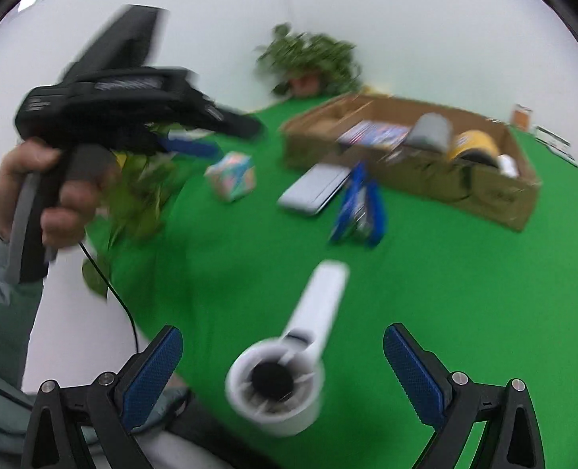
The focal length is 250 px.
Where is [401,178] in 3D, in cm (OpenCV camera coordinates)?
(16.8, -8.7, 33.9)

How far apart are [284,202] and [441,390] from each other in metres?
0.310

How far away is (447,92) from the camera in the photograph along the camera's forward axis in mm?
759

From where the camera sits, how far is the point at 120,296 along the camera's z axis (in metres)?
0.291

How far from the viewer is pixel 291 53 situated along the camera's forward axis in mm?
860

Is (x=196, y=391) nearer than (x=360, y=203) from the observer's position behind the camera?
Yes

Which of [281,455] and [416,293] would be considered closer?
[281,455]

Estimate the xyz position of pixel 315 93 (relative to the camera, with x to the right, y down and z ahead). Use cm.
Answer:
(12.0, -64.0, 98.1)

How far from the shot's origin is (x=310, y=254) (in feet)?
0.906

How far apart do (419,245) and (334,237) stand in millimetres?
99

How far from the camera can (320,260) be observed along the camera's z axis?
0.266m

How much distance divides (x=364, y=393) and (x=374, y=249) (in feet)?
0.497

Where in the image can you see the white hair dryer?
(305, 337)

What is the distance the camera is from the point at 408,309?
0.650 feet

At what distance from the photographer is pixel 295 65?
0.897 m

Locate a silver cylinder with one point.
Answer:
(430,128)

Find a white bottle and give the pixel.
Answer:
(508, 166)

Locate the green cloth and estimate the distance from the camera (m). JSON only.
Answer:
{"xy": [460, 297], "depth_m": 0.191}

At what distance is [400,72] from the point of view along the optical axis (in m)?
0.841

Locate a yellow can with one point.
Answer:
(474, 144)

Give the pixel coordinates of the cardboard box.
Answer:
(492, 196)

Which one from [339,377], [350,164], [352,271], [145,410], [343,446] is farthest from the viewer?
[350,164]

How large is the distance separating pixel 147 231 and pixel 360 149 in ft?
1.225
